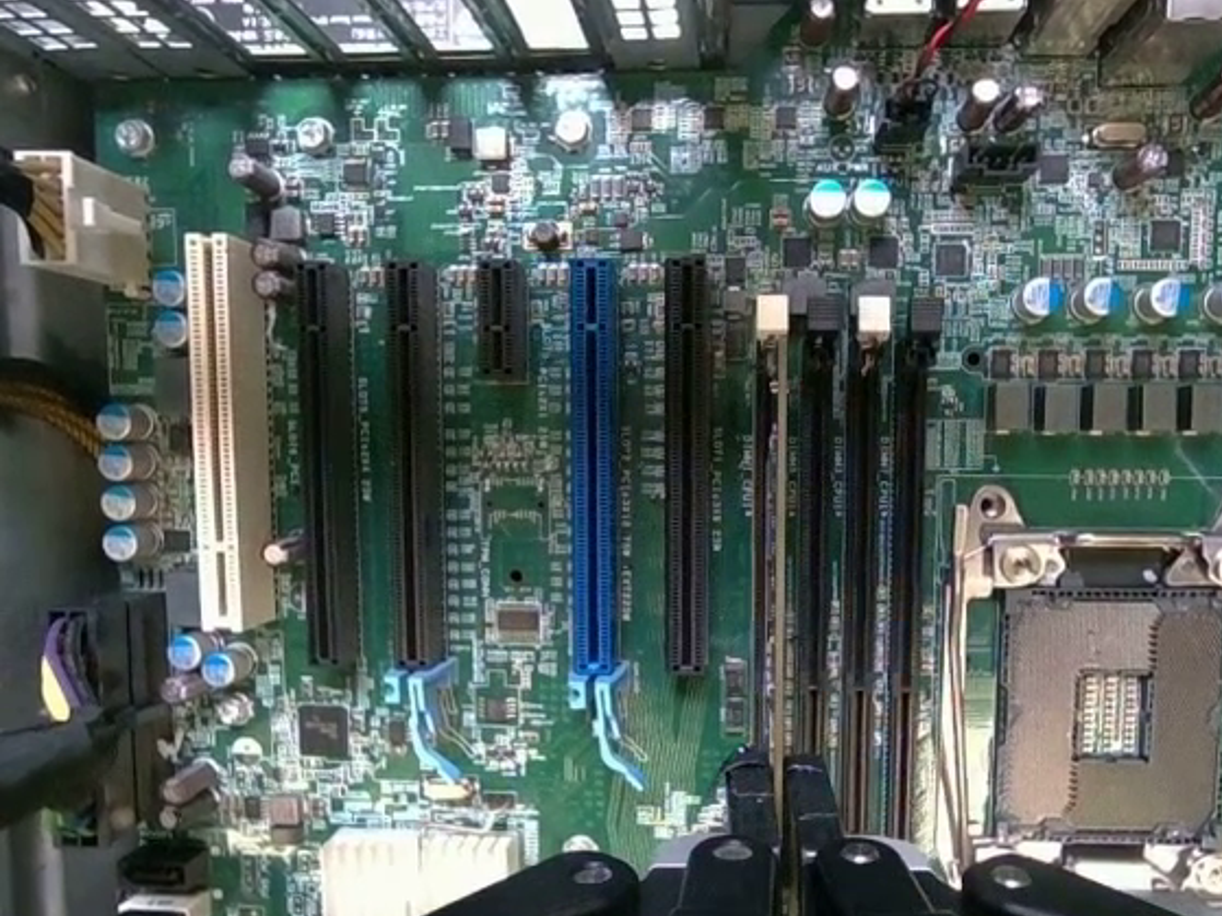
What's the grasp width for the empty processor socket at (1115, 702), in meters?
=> 0.047 meters
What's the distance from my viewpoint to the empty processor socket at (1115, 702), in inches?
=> 7.6 inches
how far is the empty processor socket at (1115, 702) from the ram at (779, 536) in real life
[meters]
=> 0.085 meters
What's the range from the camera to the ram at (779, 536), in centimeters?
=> 19.0 centimeters
